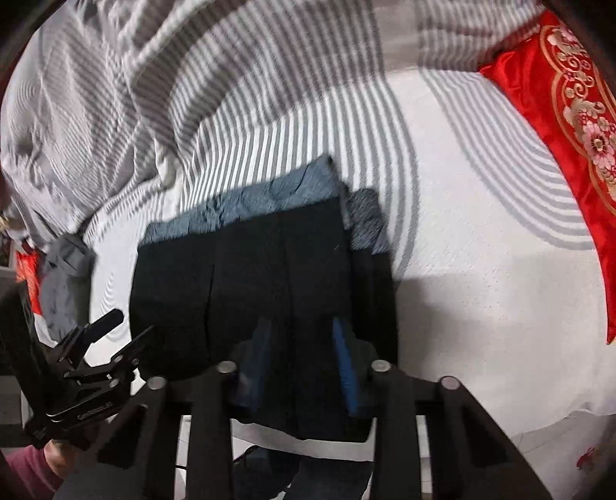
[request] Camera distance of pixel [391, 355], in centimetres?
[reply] 13.4 cm
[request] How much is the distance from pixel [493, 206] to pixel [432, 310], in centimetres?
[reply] 11.1 cm
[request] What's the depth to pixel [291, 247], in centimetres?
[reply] 15.4 cm
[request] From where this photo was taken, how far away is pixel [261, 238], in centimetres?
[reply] 16.5 cm
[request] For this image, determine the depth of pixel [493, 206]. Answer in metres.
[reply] 0.158 m
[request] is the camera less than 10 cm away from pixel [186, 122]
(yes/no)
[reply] No
